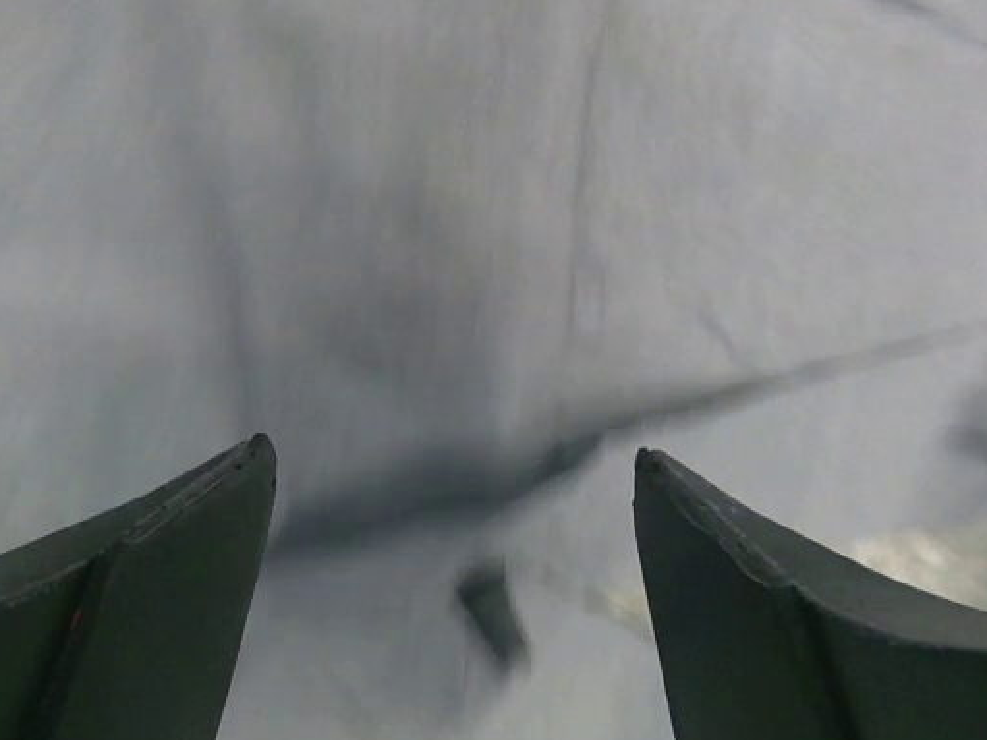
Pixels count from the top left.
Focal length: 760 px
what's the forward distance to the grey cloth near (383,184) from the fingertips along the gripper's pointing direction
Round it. 0.12 meters.
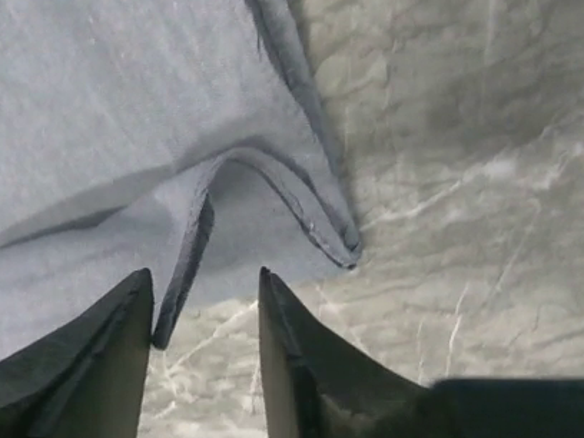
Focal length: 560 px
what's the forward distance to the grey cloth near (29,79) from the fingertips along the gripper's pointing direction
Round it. 0.08 meters.
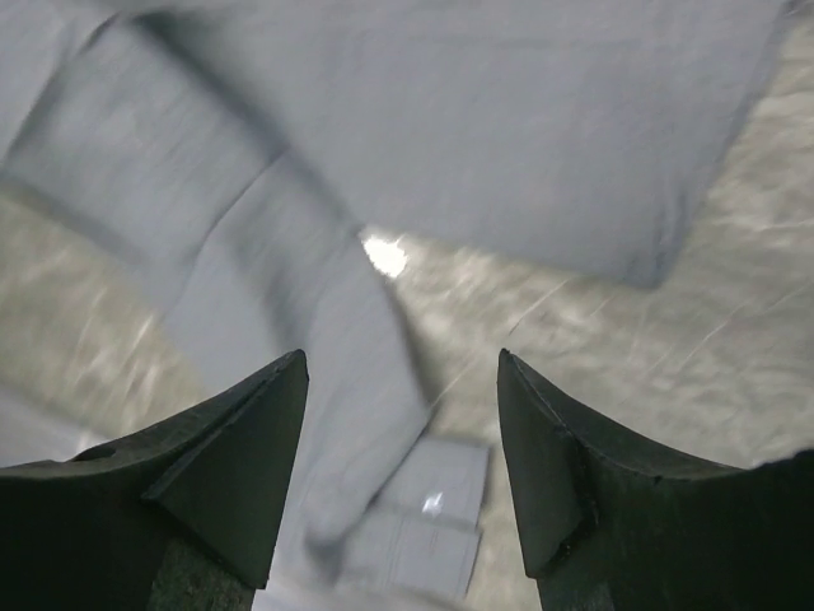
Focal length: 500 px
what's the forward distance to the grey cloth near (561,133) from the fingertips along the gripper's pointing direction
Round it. 0.13 meters.
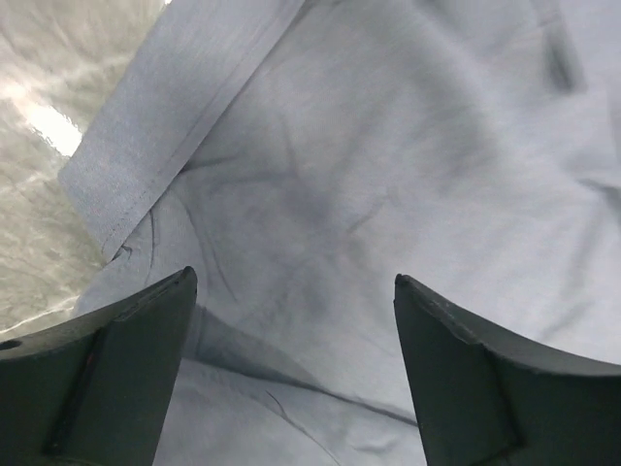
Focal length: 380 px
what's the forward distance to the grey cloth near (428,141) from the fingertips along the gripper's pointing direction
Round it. 0.09 meters.
